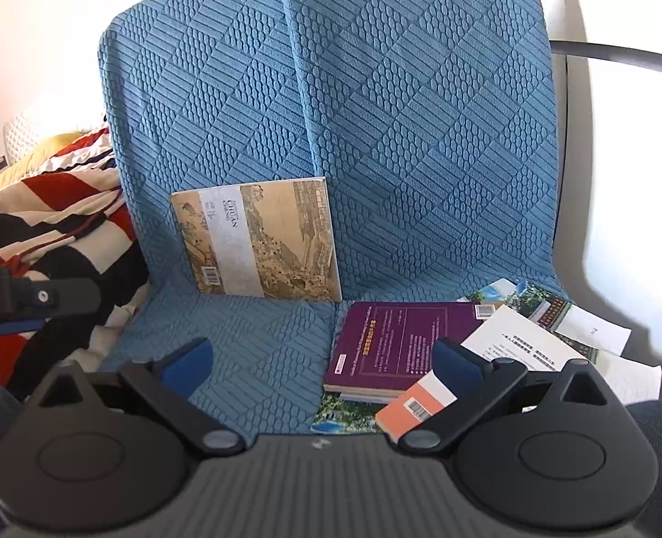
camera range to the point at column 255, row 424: 33.3 cm
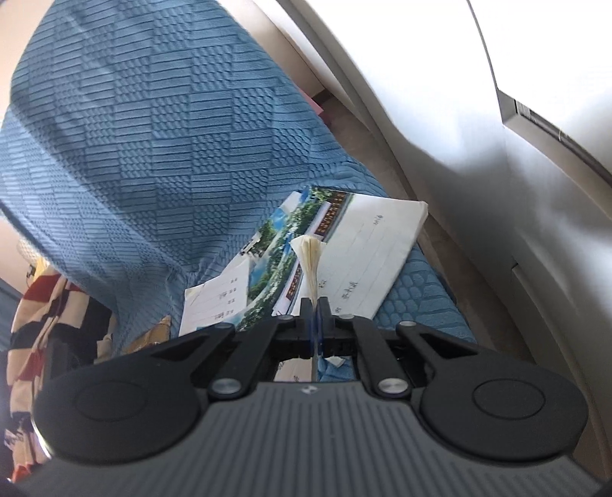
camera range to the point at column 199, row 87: 30.3 cm
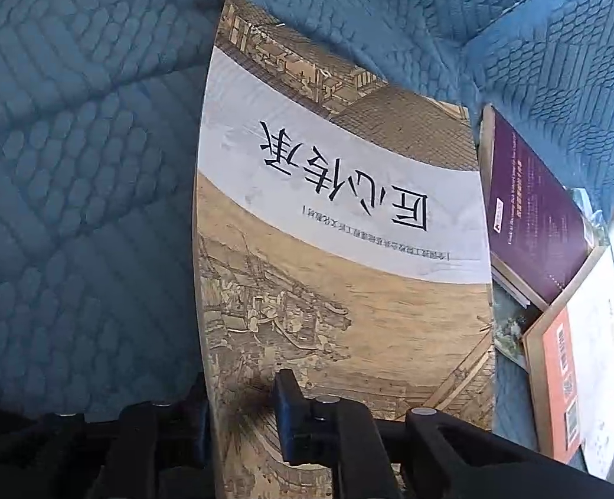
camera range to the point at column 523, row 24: 32.2 cm
